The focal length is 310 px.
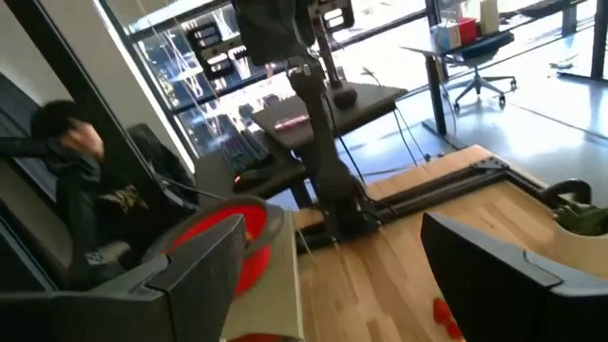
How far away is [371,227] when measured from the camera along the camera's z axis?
69.3 centimetres

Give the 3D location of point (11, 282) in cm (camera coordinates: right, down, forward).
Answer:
(-205.3, 76.9, 210.2)

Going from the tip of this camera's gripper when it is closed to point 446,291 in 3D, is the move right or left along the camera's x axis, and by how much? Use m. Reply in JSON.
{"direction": "right", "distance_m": 0.030}

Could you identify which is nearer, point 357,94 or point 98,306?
point 98,306

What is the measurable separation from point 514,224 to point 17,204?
9.706 feet

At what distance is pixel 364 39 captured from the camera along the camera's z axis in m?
3.38

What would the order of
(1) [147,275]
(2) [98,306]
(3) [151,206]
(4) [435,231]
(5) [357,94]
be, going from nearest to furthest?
(2) [98,306], (1) [147,275], (4) [435,231], (3) [151,206], (5) [357,94]

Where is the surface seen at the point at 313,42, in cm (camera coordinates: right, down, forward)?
(0.3, -14.1, 33.6)

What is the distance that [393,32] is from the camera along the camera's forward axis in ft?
11.09

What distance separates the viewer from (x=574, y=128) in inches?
85.70

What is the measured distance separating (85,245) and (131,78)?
2.85m

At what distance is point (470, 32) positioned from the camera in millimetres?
2029

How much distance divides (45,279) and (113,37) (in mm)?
2147

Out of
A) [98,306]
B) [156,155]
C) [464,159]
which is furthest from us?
[156,155]

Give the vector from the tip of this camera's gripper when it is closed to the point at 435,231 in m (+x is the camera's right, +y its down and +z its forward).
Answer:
(0.029, 0.001, -0.012)

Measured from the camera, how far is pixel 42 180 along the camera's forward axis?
220.6 centimetres

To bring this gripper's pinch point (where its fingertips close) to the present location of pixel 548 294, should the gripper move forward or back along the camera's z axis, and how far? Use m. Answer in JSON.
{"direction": "back", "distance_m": 0.052}

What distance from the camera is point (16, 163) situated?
2.17 m

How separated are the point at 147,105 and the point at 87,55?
64.1cm

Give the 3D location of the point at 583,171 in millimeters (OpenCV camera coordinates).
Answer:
(1622, 4, 1805)

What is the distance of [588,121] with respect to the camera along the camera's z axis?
219.4 cm

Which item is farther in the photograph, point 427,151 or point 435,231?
point 427,151

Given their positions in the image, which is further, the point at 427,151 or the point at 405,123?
the point at 405,123

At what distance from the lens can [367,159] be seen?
2790 millimetres

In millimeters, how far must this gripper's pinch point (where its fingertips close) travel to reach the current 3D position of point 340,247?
611

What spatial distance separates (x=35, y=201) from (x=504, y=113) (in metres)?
3.90

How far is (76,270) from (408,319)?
0.68 m
